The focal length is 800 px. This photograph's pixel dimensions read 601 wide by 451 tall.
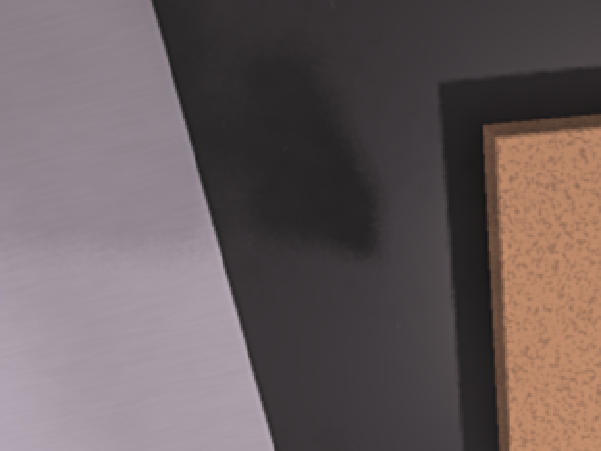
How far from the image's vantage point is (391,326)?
286mm

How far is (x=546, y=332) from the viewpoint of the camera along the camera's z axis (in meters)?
0.243

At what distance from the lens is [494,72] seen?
26.4 cm

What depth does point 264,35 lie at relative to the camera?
27.1 centimetres

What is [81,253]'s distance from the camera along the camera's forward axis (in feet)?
0.968

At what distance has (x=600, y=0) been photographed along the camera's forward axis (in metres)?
0.256

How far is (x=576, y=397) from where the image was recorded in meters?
0.246

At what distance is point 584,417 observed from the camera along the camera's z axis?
9.73 inches
